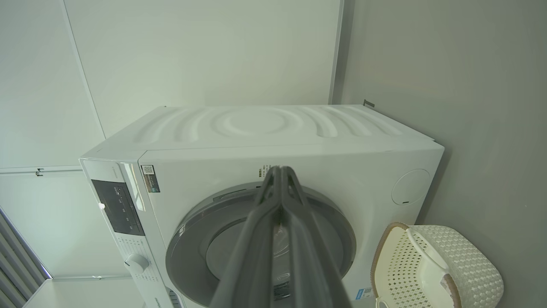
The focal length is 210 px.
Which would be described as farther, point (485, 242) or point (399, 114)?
point (399, 114)

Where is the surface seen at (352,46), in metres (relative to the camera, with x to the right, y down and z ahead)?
(0.317, -0.498, 0.839)

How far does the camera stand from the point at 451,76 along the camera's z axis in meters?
0.422

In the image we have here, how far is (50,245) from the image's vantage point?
1.204 meters

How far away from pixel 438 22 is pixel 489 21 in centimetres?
12.6

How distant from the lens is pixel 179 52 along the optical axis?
2.954 feet

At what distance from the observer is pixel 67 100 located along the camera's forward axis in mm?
906

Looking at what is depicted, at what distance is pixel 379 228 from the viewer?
51.5 cm

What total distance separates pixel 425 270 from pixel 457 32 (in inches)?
20.33

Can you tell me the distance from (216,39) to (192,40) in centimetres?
9.5

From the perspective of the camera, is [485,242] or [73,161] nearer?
[485,242]

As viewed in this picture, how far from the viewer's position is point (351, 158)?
41.6 cm

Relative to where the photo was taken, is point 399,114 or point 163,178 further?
point 399,114

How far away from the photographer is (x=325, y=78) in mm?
1029

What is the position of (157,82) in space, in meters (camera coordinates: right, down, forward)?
(-0.513, -0.395, 0.935)

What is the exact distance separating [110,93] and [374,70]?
1.074 meters

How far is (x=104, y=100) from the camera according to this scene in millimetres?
931
